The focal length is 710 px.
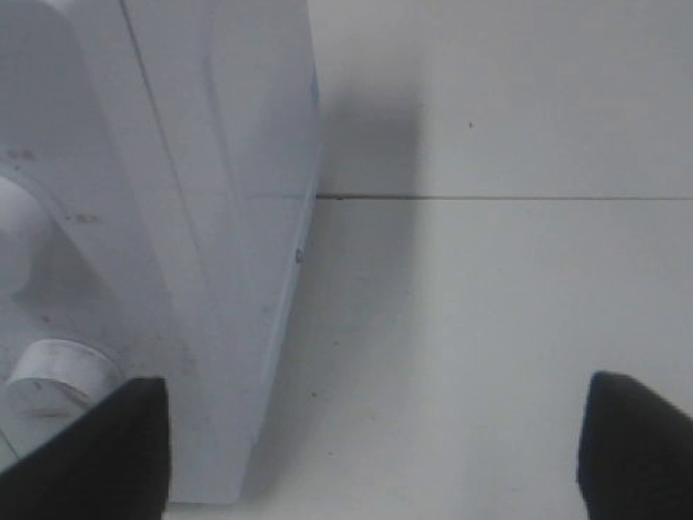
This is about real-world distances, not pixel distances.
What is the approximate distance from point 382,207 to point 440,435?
7.67 inches

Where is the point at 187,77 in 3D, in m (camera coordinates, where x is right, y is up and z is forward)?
(-0.055, 0.063, 0.250)

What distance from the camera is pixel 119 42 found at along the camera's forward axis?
20.1 centimetres

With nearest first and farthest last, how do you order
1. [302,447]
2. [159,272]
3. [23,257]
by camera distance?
[23,257]
[159,272]
[302,447]

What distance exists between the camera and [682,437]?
94 millimetres

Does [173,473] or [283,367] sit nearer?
[173,473]

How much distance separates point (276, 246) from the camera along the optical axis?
0.39 meters

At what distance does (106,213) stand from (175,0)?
0.08 m

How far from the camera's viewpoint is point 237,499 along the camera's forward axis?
349 mm

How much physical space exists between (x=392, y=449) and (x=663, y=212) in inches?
10.65

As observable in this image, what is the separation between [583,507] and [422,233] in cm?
21.4

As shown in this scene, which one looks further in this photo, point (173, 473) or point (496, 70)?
point (496, 70)

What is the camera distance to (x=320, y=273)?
467mm

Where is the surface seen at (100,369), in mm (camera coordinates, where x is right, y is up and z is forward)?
(-87, -39, 260)

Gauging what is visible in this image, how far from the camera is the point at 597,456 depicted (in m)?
0.11

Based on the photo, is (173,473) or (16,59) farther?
(173,473)

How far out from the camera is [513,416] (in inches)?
14.77

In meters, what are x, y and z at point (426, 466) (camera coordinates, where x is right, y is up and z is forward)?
(0.040, -0.102, 0.356)

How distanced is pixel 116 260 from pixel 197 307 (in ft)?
0.14

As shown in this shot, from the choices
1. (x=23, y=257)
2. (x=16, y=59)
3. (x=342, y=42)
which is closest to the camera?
(x=16, y=59)

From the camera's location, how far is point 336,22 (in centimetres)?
75.5

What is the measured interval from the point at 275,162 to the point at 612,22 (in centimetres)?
49.9

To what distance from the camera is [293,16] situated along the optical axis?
1.404 feet
